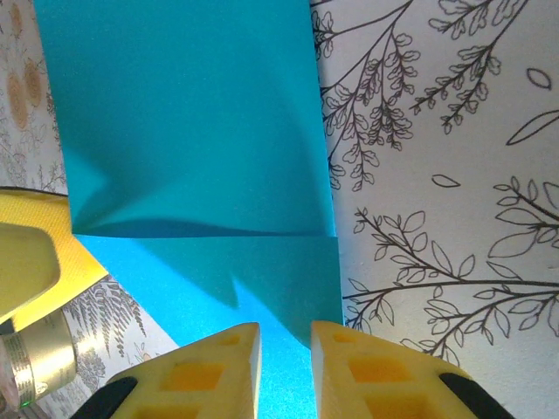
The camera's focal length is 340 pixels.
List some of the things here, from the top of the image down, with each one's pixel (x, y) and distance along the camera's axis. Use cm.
- blue paper sheet: [192, 134], 10.7 cm
- yellow-green plastic object: [29, 264], 8.5 cm
- metallic cylindrical can: [37, 360], 25.8 cm

